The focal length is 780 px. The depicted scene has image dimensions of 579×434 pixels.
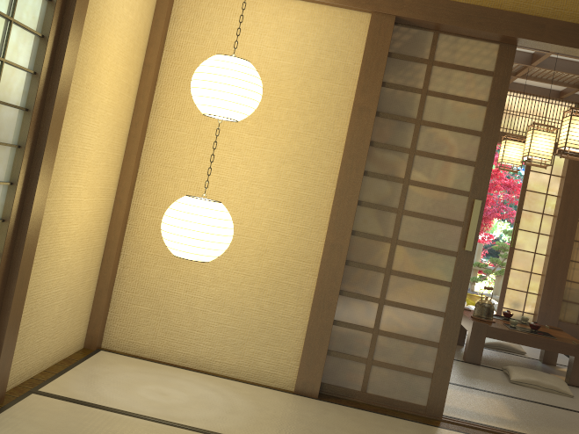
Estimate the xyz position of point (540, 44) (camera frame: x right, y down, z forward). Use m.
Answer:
(1.43, -0.98, 4.40)

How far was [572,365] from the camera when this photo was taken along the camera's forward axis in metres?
6.62

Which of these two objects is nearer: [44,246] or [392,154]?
[44,246]

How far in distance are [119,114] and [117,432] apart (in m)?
1.77

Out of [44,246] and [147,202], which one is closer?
[44,246]

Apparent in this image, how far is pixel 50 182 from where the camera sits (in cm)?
332

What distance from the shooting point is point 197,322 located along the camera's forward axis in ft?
15.0

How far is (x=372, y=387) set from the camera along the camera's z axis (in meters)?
4.65

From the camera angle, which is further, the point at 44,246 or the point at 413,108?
the point at 413,108

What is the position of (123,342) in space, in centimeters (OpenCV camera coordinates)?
(-97, 73, 461)

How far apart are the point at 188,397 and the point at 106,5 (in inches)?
77.4

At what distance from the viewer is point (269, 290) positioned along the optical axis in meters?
4.54

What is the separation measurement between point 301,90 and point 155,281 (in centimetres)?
141

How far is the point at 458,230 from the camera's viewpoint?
181 inches

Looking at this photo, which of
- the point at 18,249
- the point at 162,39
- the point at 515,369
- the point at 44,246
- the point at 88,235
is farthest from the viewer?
the point at 515,369

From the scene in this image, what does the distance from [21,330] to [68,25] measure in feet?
4.51

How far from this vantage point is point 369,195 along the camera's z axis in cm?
463

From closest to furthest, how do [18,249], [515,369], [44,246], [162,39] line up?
1. [18,249]
2. [44,246]
3. [162,39]
4. [515,369]

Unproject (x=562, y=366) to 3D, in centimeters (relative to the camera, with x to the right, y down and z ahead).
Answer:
(260, 142, 753)

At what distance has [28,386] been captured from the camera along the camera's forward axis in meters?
3.62

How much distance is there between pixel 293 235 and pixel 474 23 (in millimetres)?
1586

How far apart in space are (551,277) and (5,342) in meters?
7.73

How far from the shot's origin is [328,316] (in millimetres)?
4475
